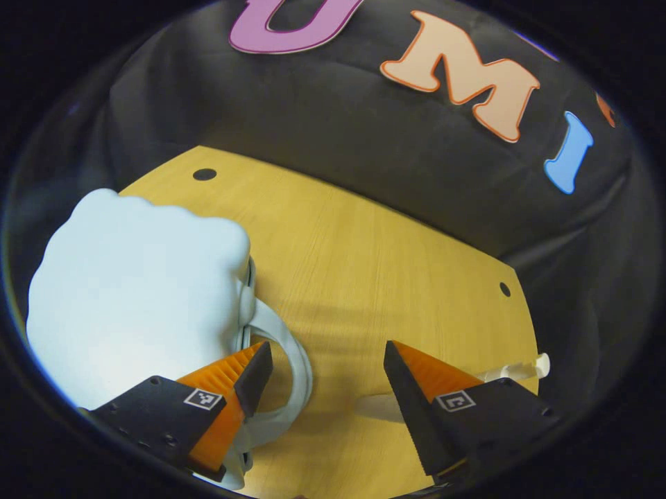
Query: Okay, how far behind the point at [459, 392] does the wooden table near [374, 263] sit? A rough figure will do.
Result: 348 mm
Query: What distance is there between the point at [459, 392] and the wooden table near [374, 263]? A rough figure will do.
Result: 351 mm
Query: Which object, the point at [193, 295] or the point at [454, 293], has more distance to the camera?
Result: The point at [454, 293]
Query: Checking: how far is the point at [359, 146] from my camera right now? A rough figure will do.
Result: 423 mm
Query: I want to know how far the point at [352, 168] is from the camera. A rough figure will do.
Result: 476 mm
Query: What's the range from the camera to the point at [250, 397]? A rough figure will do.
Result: 87 mm
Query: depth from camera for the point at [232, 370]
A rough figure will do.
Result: 95 mm
